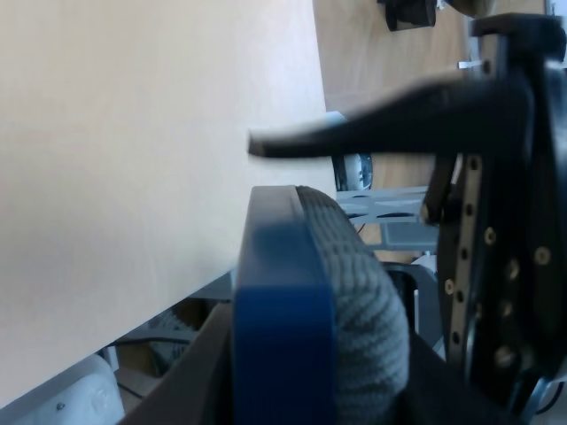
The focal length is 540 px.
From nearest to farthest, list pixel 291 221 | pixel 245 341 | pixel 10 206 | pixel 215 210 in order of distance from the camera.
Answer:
pixel 245 341, pixel 291 221, pixel 10 206, pixel 215 210

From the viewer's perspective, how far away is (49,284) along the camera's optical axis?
1.388 feet

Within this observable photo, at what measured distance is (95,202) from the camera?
466 mm

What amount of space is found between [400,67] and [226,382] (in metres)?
4.15

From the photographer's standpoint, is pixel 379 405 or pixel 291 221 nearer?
pixel 379 405

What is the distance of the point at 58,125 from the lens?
0.44 meters

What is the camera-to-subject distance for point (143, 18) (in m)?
0.53

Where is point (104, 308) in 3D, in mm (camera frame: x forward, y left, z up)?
(470, 157, -82)

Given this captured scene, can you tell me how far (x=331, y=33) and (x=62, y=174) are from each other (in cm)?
279.6

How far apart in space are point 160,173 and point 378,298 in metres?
0.48

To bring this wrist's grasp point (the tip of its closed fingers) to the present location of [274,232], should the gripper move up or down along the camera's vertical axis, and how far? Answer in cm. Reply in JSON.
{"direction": "up", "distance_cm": 2.4}

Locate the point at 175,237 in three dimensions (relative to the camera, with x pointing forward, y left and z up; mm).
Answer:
(552, 113, -25)

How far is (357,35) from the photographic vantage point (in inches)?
131.42

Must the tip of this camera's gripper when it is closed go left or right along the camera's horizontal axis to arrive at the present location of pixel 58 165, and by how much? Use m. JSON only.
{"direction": "left", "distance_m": 0.185}

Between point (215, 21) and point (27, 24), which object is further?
point (215, 21)

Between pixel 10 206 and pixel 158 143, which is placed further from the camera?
pixel 158 143

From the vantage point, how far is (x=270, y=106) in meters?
0.73

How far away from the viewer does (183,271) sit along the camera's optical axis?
56.2cm

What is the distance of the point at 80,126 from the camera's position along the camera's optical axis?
454 mm

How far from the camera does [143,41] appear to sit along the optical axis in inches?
20.61

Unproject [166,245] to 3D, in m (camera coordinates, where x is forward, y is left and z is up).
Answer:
(0.540, 0.120, -0.032)

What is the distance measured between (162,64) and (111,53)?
2.64 inches

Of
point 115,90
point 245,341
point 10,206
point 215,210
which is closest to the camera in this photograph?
point 245,341

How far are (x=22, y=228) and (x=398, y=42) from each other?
12.873ft

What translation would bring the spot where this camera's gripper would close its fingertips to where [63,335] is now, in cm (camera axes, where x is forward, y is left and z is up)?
(31.2, 18.0, -6.9)

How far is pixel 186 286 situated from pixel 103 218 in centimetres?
13.0

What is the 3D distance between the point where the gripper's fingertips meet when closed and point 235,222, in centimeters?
53.1
